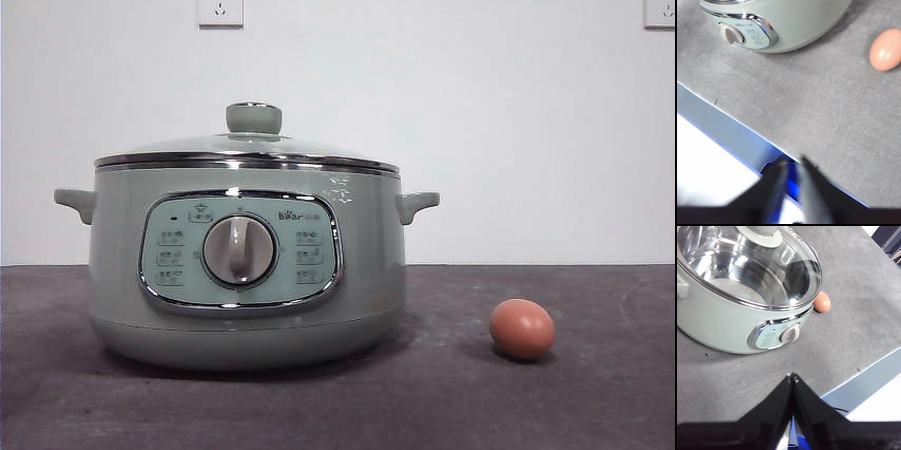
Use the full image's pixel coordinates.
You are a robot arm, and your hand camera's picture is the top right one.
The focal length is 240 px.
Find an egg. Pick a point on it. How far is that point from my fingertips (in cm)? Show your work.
Where the fingertips would meet: pixel (792, 160), depth ≈ 13.4 cm
Egg: pixel (889, 49), depth ≈ 30.6 cm
Forward = object depth − fingertip depth = 30.6 − 13.4 = 17.2 cm
Right of the fingertips ≈ 12.2 cm
Down from the fingertips ≈ -10.7 cm
Total distance = √(forward² + right² + down²) = √(17.2² + 12.2² + (-10.7)²) = 23.6 cm
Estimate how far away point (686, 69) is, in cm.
47.7
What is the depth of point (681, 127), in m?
0.424
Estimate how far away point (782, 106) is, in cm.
37.8
